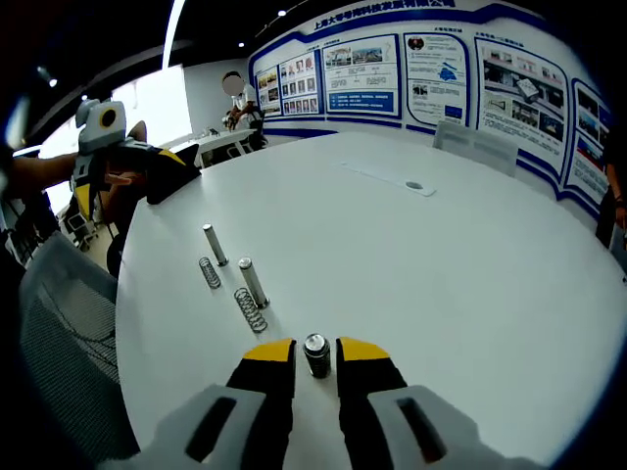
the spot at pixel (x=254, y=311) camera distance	185 millimeters.
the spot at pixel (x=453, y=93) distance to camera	1213 millimeters.
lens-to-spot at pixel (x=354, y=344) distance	91 millimeters.
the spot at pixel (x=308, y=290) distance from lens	209 millimeters.
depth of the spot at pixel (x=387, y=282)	208 millimeters.
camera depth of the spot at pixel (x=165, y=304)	195 millimeters.
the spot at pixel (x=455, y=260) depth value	221 millimeters.
